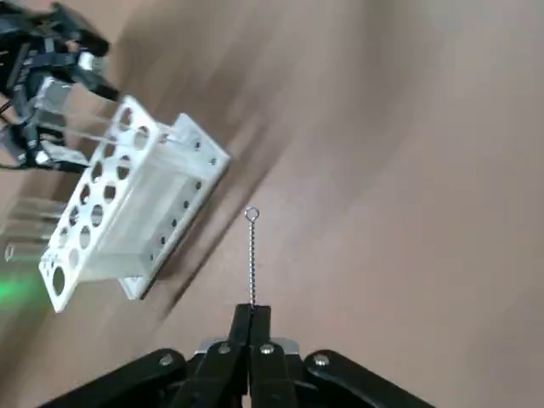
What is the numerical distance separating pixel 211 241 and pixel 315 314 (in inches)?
5.52

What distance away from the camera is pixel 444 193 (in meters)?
0.24

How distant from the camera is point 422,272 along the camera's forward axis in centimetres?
24.3

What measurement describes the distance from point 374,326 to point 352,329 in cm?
1.9

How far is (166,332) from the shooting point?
38.1 centimetres

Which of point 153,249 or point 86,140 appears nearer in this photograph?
point 153,249

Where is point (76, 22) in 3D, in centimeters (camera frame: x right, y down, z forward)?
(-15.9, -14.8, 26.4)

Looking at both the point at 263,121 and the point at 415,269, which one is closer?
the point at 415,269

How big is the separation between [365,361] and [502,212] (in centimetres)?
14.9

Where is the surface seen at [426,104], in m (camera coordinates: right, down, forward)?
(0.120, -0.079, 0.256)

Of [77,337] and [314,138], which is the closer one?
[314,138]

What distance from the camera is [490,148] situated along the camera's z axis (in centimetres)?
22.9

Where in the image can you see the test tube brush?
(252, 254)

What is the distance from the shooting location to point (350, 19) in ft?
0.99

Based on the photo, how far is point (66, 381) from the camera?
1.584 feet

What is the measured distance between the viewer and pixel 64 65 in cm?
27.6

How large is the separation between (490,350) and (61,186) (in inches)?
24.82

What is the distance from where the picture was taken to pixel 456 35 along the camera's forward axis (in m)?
0.25
